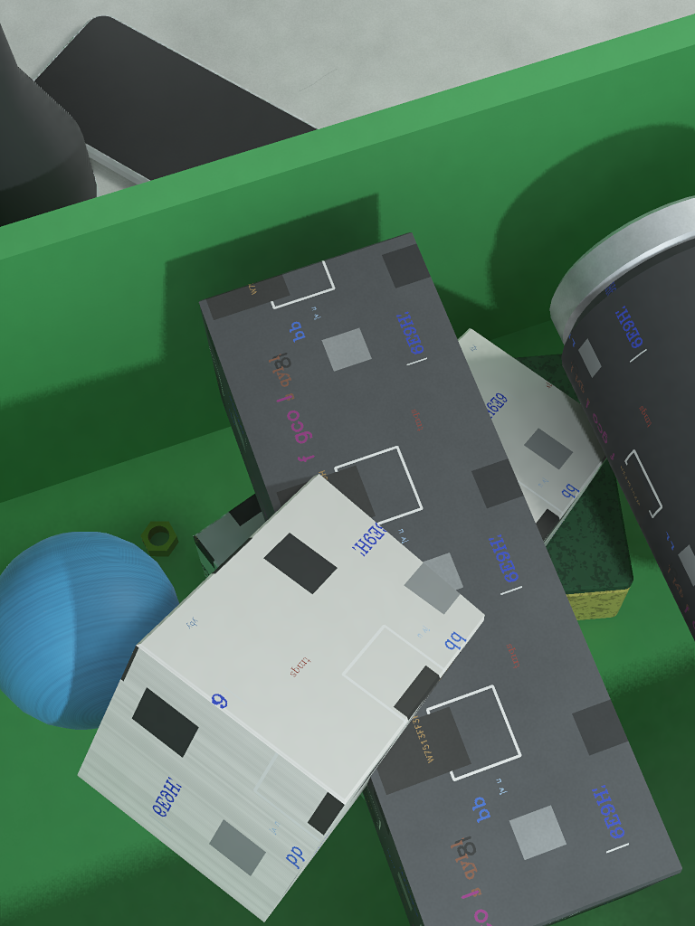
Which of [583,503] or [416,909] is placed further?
[583,503]

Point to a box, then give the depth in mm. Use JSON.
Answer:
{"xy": [527, 693], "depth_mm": 426}

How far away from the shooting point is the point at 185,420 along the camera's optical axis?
0.611 meters

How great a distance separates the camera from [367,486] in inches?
17.64

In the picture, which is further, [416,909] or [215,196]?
[215,196]

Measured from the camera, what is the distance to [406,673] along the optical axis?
407mm

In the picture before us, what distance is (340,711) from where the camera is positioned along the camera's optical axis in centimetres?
38.9

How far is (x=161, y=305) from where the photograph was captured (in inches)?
20.75

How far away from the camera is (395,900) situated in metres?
0.550

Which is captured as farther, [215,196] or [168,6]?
[168,6]

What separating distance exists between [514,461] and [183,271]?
13.1cm

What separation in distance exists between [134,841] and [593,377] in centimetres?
24.6

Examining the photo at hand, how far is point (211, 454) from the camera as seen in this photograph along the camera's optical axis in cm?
62.5

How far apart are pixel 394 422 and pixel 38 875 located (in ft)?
0.765

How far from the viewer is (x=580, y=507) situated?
0.570m

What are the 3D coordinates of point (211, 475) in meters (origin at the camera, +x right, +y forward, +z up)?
(-0.057, 0.621, -0.005)

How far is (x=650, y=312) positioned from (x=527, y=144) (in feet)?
0.304

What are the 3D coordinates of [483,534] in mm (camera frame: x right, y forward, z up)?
(40, 442, -21)
